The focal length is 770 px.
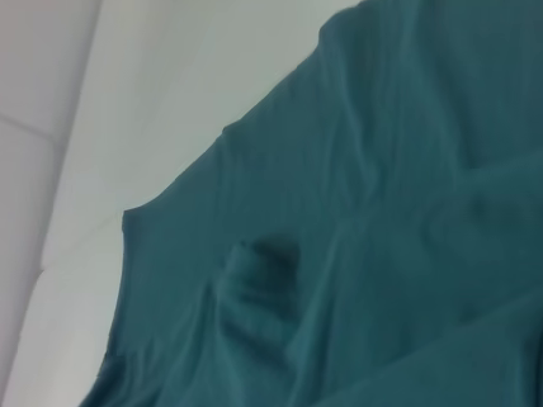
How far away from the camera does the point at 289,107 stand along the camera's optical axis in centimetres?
54.2

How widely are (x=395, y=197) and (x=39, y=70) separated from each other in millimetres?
867

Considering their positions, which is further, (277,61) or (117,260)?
(117,260)

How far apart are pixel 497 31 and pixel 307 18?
22.6cm

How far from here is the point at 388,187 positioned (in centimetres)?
40.9

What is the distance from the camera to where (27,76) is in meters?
1.130

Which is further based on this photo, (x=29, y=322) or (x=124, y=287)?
(x=29, y=322)

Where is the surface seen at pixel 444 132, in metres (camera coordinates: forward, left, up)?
(0.385, -0.087, 0.036)

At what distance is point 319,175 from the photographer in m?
0.476

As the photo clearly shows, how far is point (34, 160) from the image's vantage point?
1095mm

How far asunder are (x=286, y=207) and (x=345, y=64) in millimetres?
98

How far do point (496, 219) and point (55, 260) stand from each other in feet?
2.422

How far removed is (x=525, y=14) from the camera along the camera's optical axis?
14.50 inches

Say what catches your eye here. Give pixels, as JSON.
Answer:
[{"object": "blue shirt", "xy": [424, 312]}]

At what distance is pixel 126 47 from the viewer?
1023mm

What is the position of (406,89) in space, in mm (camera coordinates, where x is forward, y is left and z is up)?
(429, -75, 64)

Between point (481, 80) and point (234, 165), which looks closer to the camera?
point (481, 80)

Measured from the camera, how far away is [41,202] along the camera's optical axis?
1080mm
